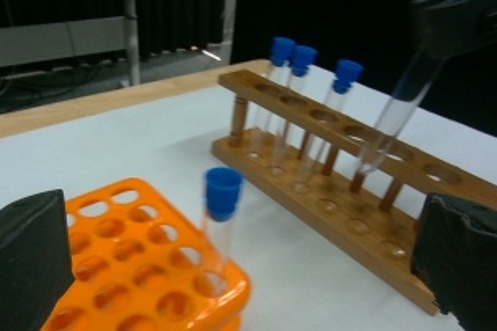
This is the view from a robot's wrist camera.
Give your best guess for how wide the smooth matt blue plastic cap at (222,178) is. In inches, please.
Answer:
0.5 in.
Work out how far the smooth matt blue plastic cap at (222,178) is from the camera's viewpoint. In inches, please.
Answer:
5.8 in.
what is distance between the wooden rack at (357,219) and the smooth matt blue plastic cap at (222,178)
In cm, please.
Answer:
18.4 cm.
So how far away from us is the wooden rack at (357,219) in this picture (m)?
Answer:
0.287 m.
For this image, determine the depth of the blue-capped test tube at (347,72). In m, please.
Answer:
0.245 m.
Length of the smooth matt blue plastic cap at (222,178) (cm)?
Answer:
2.2 cm.
